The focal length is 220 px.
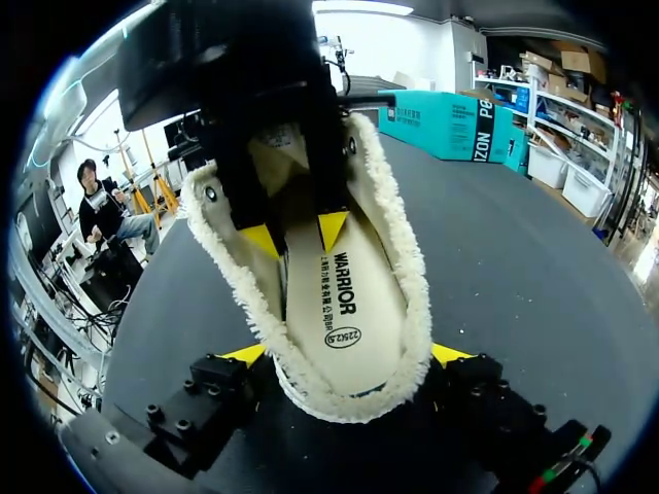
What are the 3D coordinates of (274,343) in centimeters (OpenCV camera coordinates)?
(-2.8, 3.3, 8.0)

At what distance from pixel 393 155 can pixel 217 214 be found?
14.52 inches

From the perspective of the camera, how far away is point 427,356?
0.068m

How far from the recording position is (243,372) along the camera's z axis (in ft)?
0.213

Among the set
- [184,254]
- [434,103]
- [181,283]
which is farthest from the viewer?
[434,103]

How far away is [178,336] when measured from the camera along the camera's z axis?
12.2cm

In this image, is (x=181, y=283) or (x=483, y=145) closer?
(x=181, y=283)

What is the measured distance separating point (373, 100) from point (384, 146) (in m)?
0.408

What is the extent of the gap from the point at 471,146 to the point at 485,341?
0.420 meters

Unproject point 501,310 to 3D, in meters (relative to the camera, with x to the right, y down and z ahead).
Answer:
(0.113, 0.034, 0.121)

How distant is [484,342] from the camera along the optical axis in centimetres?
10.8

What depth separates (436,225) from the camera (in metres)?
0.198

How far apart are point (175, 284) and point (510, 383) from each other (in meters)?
0.277

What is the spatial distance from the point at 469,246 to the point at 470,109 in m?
0.338

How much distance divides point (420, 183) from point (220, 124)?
26.2cm

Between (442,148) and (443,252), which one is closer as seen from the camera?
(443,252)

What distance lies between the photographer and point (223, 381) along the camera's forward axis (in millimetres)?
56

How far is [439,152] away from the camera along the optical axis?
36.2 cm

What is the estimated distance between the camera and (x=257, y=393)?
7.3 centimetres

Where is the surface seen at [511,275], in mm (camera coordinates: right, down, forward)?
(142, 11, 143)

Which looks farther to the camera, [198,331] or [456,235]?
[456,235]

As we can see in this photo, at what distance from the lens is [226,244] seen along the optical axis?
0.108 m

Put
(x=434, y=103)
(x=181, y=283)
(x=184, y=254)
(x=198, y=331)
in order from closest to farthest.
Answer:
(x=198, y=331) → (x=181, y=283) → (x=184, y=254) → (x=434, y=103)
